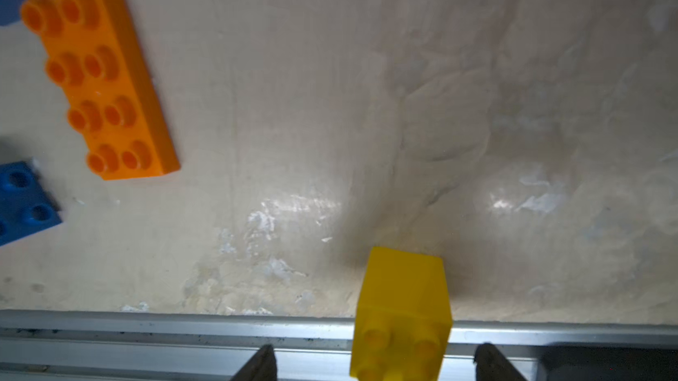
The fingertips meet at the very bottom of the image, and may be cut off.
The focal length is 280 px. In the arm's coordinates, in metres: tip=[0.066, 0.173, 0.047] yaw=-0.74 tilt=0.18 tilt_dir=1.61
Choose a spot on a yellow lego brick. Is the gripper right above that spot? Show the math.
Yellow lego brick: at (404, 315)
Going straight down, the gripper lands at: (378, 365)
Gap right in the image ~ 0.008 m
Gap up in the image ~ 0.019 m
Image right, in the arm's axes = (cos(yaw), sin(yaw)) = (cos(-0.74), sin(-0.74)) = (0.738, -0.674)
Image up, in the arm's axes = (-sin(yaw), cos(yaw)) = (0.674, 0.738)
Move = gap right * image right + gap up * image up = 0.008 * (0.738, -0.674) + 0.019 * (0.674, 0.738) = (0.019, 0.009) m
Target = tip + move = (0.066, 0.173) + (0.019, 0.009) = (0.085, 0.182) m
Distance to move = sqrt(0.019**2 + 0.009**2) = 0.021 m
Lined up (within 0.02 m)? 0.021 >= 0.02, so no
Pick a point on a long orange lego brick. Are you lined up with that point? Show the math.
Long orange lego brick: at (80, 19)
Going straight down, the gripper lands at: (378, 365)
Gap right in the image ~ -0.111 m
Gap up in the image ~ 0.106 m
Image right, in the arm's axes = (cos(yaw), sin(yaw)) = (cos(-0.74), sin(-0.74)) = (0.738, -0.674)
Image up, in the arm's axes = (-sin(yaw), cos(yaw)) = (0.674, 0.738)
Move = gap right * image right + gap up * image up = -0.111 * (0.738, -0.674) + 0.106 * (0.674, 0.738) = (-0.010, 0.153) m
Target = tip + move = (0.066, 0.173) + (-0.010, 0.153) = (0.056, 0.326) m
Distance to move = sqrt((-0.010)**2 + 0.153**2) = 0.153 m
Lined up (within 0.02 m)? 0.153 >= 0.02, so no
